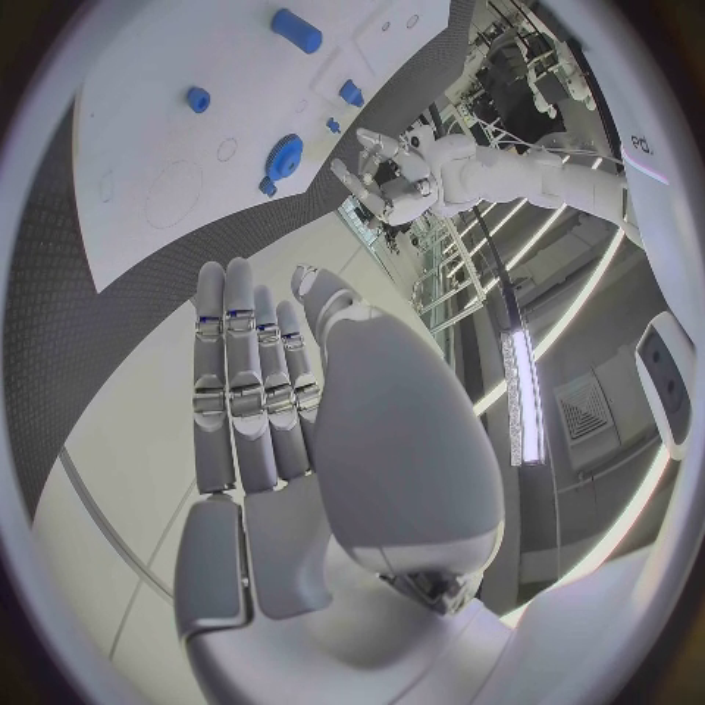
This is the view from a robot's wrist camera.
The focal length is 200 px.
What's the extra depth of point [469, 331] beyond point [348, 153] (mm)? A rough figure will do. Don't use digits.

One thousand eight hundred eleven millimetres.

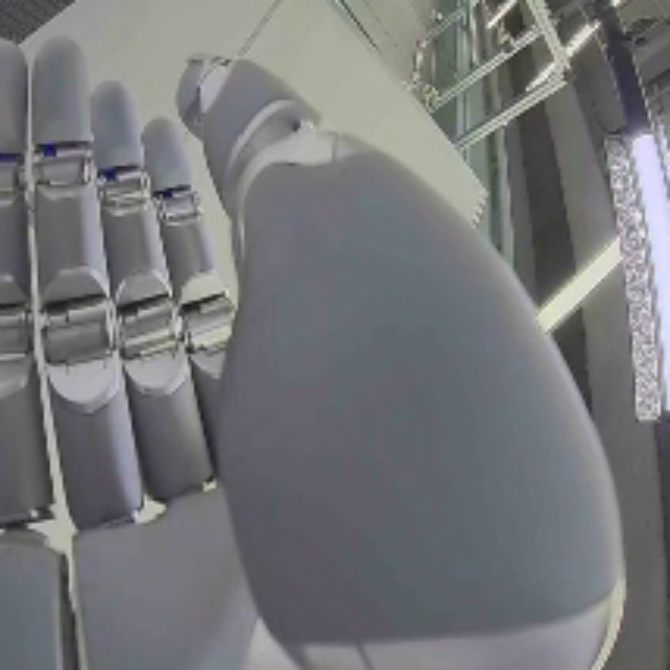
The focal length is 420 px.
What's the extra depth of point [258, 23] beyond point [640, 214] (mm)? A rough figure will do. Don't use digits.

Three hundred fifty-one millimetres.

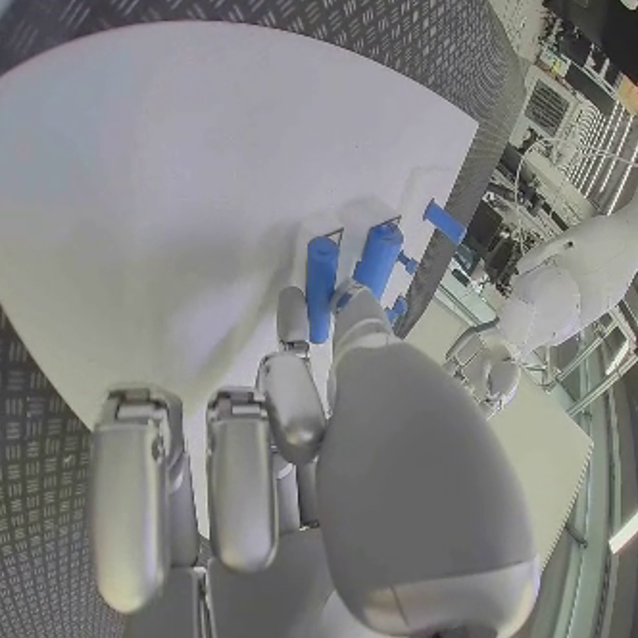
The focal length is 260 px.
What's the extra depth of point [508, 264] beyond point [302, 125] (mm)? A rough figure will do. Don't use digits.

One thousand four hundred twenty-five millimetres.

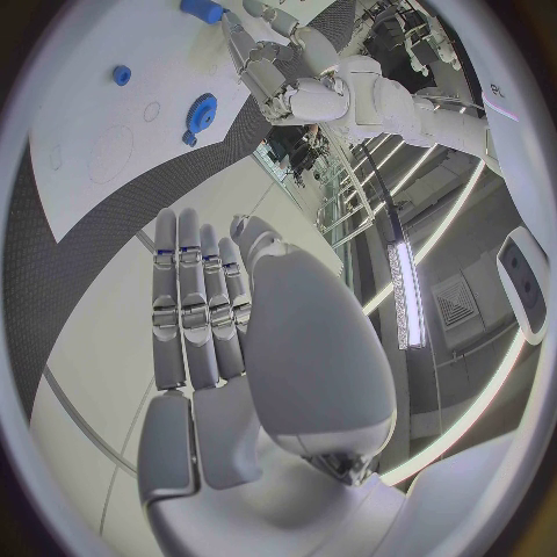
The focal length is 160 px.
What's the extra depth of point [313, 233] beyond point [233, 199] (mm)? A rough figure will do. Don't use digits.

Two hundred forty-six millimetres.

